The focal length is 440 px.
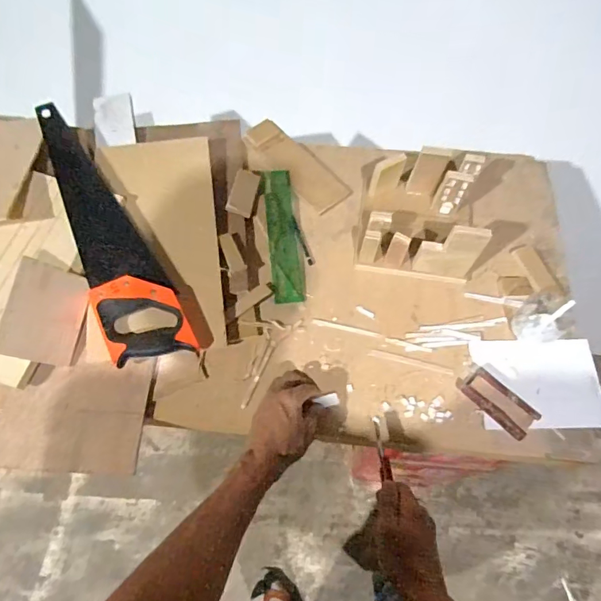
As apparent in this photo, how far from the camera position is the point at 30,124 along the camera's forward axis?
0.698 meters

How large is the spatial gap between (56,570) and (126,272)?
94.1cm

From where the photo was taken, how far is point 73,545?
1.144m

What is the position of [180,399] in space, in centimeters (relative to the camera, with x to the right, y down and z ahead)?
(-16.1, 13.4, 59.9)

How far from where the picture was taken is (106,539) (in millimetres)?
1154

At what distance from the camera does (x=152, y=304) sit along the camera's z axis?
1.985 ft

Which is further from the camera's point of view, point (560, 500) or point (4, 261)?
point (560, 500)

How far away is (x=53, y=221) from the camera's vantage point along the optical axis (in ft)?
2.111

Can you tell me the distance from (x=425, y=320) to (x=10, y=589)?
1238mm

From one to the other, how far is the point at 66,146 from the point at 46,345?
328 mm

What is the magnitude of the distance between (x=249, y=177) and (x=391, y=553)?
580 millimetres

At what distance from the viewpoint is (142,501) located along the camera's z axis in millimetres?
1200

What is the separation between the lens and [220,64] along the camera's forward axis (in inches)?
54.68

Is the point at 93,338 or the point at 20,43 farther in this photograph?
the point at 20,43

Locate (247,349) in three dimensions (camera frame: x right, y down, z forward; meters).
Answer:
(-0.074, 0.070, 0.630)

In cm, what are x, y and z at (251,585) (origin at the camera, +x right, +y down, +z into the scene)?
(-12.5, 72.3, 112.8)

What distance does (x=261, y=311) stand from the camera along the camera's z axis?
653 mm

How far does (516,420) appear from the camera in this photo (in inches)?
23.12

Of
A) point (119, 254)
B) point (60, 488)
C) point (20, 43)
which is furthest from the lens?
point (60, 488)

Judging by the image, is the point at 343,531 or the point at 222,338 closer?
the point at 222,338

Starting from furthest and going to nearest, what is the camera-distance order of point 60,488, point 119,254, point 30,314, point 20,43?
point 60,488 → point 20,43 → point 119,254 → point 30,314

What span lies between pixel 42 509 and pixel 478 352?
118.3 cm

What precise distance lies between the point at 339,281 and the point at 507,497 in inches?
37.02
